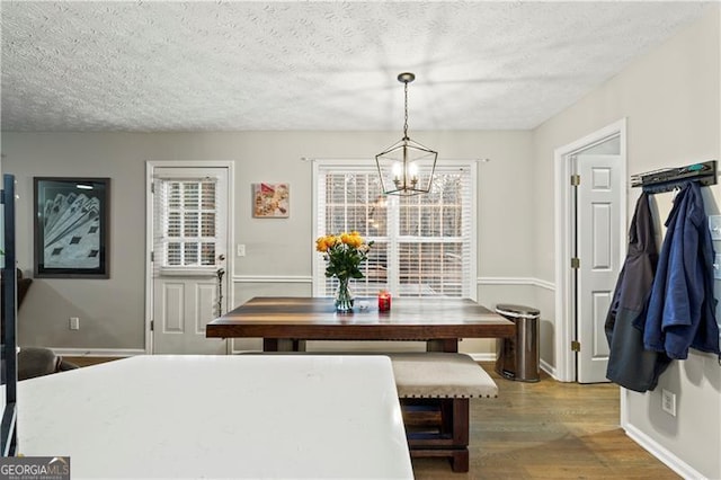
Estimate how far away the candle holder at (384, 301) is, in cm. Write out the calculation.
Endpoints: (384, 289), (384, 312)
Physical size ≈ 16.2 cm
Apparent size = 312 - 289 = 23 px
Focal length ≈ 370 px
Distance = focal length × physical size / apparent size = 370 × 16.2 / 23 = 260.6 cm
